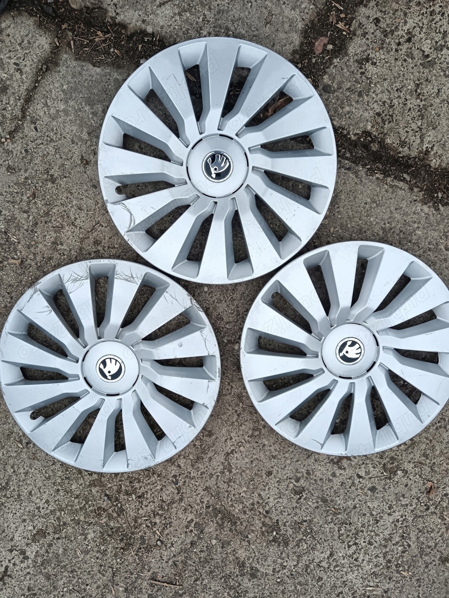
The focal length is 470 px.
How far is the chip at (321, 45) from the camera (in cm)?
82.3
